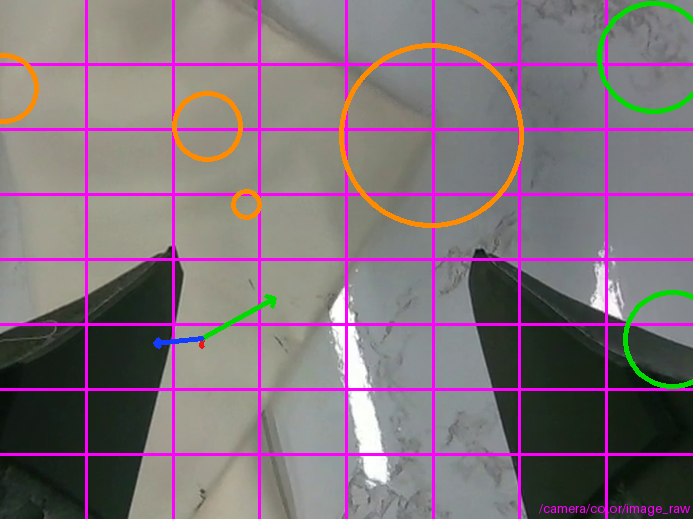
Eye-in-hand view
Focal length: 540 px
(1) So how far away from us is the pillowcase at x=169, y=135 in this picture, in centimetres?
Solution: 21.4 cm
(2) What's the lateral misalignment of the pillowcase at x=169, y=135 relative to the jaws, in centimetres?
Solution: Left 6.1 cm
